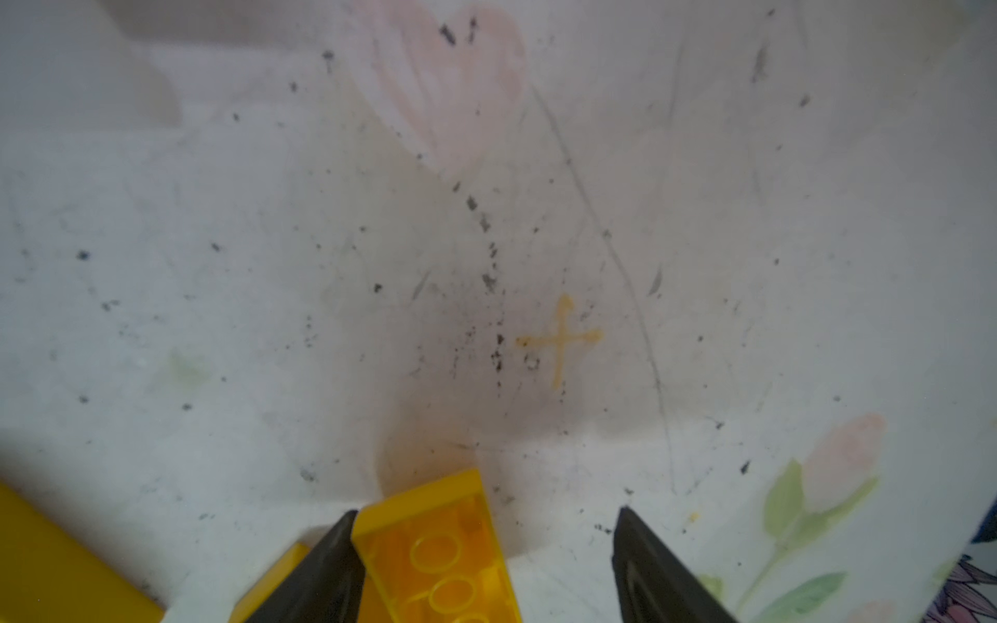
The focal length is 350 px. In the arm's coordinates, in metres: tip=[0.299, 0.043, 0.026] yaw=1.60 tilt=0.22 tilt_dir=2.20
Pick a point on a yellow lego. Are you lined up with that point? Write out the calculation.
Yellow lego: at (423, 537)
Where the gripper would land: (492, 522)
Offset right in the image: about -0.018 m
Offset up in the image: about 0.008 m (measured parallel to the ground, though from here the point appears below the landing spot)
Image right, in the arm's axes = (cos(yaw), sin(yaw)) = (cos(1.60), sin(1.60)) = (-0.029, 1.000)
Image up, in the arm's axes = (-sin(yaw), cos(yaw)) = (-1.000, -0.029)
Move = offset right * image right + offset up * image up = -0.018 * (-0.029, 1.000) + 0.008 * (-1.000, -0.029) = (-0.007, -0.018) m
Goal = tip + move = (0.299, 0.043) + (-0.007, -0.018) = (0.292, 0.025) m
Length of the move = sqrt((-0.007)^2 + (-0.018)^2) = 0.019 m
Lined up (within 0.02 m)? 0.019 < 0.02, so yes
